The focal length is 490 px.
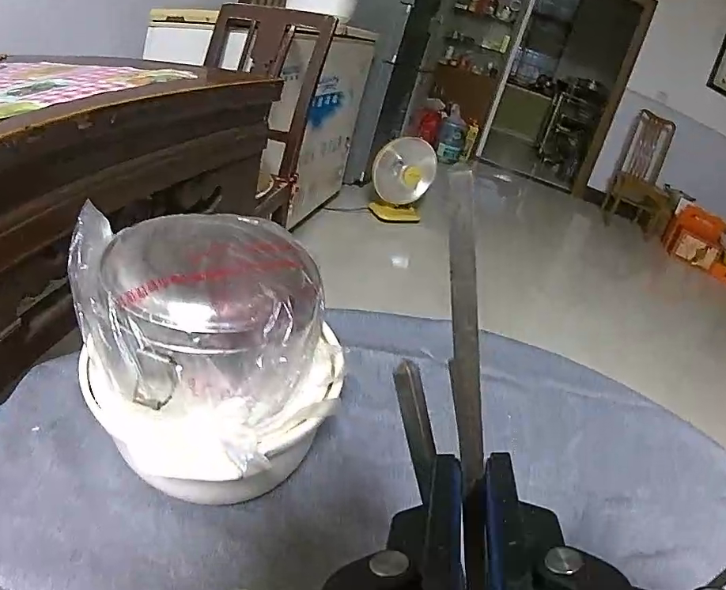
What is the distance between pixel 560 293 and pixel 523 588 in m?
2.322

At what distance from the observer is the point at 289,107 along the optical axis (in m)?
1.317

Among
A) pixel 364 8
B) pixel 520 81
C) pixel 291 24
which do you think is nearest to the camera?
pixel 291 24

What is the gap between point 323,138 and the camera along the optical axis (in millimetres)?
2018

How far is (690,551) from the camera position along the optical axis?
30.2cm

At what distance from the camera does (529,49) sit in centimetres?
387.5

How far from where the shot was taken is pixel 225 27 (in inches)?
48.36

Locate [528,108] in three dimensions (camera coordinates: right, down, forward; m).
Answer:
(1.519, -1.845, 4.275)

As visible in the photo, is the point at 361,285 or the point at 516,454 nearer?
the point at 516,454

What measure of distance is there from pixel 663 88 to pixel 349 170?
288.3 cm

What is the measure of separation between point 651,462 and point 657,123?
406.9cm

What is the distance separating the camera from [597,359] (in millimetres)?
1756

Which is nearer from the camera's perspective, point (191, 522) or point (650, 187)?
point (191, 522)

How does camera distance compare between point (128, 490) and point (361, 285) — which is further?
point (361, 285)

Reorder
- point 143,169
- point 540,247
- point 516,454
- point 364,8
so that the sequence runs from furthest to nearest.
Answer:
point 540,247
point 364,8
point 143,169
point 516,454

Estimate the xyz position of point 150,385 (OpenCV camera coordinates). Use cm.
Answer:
(-11.0, 4.3, 22.9)

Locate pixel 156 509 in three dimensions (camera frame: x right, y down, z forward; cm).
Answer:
(-14.6, 13.7, 28.4)

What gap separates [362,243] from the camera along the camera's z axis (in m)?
2.195

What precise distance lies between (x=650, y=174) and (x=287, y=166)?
11.681ft

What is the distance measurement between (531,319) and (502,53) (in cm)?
298.1

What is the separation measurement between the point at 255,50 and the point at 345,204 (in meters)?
1.342

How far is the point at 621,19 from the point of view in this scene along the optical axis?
10.974 feet

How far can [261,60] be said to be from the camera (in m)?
1.248
